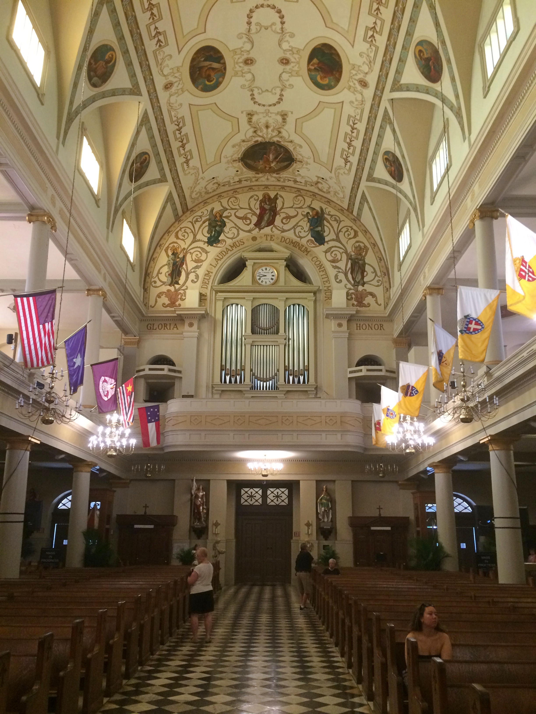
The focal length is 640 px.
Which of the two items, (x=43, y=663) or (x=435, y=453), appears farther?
(x=435, y=453)

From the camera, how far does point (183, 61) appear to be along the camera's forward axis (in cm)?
1958

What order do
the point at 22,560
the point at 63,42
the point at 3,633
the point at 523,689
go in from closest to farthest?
the point at 523,689
the point at 3,633
the point at 63,42
the point at 22,560

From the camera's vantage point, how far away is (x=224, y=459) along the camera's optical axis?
25.1m

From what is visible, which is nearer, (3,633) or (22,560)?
(3,633)

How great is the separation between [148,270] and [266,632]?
57.5ft

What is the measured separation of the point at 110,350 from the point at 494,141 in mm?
17262

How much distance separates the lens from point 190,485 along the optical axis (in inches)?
989

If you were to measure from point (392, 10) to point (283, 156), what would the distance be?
9.06 meters

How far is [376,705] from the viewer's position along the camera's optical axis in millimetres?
7152

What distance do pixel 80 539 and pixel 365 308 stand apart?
14.2 m

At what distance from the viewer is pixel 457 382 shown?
57.2ft

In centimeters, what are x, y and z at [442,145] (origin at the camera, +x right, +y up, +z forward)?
(498, 605, 1839)

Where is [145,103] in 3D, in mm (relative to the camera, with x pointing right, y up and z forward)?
(-3753, 7770, 19688)

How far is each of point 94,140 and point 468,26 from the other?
10.7 metres

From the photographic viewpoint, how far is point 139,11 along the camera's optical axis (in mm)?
17031

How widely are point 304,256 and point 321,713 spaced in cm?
2163

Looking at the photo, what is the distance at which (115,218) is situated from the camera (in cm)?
2155

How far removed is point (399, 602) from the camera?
29.8 ft

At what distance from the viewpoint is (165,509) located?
25.6 metres

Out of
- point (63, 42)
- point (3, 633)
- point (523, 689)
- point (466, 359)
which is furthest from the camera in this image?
point (63, 42)

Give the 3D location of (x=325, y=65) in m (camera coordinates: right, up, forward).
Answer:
(1.79, 9.06, 19.97)

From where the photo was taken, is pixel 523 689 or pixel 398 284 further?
pixel 398 284
